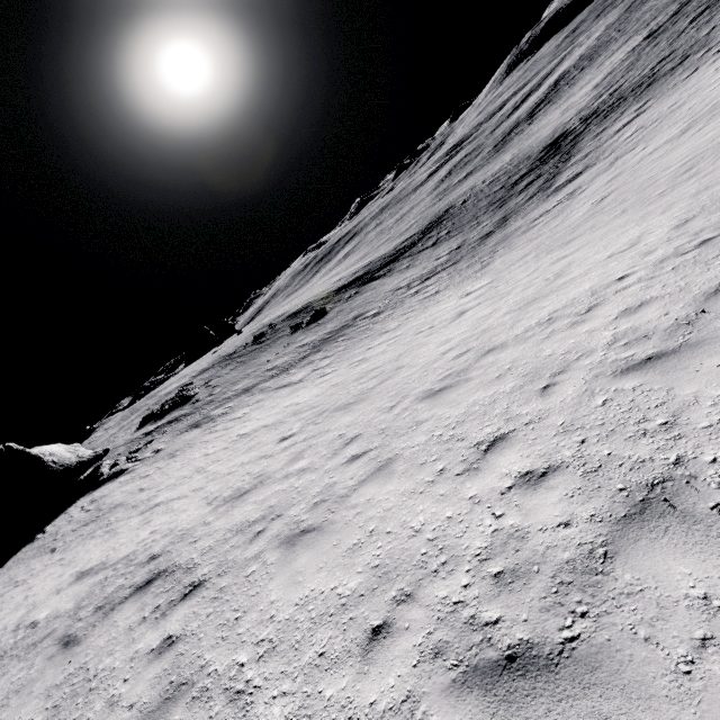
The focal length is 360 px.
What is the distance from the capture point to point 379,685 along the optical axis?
309 cm

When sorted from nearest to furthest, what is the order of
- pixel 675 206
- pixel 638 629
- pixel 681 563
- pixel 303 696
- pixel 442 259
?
pixel 638 629 < pixel 681 563 < pixel 303 696 < pixel 675 206 < pixel 442 259

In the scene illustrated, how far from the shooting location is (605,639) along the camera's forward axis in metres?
2.47

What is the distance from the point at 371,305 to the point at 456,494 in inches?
1064

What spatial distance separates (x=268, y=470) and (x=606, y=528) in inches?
340

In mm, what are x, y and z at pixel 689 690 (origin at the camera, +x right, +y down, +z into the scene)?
(1878, 1885, 2055)

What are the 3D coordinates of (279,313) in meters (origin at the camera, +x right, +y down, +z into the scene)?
(-11.19, -6.50, 50.09)

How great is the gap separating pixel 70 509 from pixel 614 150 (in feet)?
123

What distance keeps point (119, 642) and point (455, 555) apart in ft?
20.9

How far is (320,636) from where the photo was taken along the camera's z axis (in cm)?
393

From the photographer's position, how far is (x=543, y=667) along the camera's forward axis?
254cm

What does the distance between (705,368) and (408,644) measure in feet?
14.4

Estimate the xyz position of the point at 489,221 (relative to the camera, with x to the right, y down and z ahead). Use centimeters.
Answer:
(1102, -1178, 3053)

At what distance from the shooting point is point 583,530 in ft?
10.7

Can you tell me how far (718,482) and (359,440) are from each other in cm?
621

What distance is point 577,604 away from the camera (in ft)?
9.05

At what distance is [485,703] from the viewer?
8.36ft

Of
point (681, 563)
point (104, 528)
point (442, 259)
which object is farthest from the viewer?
point (442, 259)

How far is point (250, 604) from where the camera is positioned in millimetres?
5152

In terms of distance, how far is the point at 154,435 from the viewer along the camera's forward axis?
82.6 ft

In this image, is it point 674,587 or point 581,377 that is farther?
point 581,377

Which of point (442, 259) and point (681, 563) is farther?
point (442, 259)

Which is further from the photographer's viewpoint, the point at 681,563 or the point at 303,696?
the point at 303,696
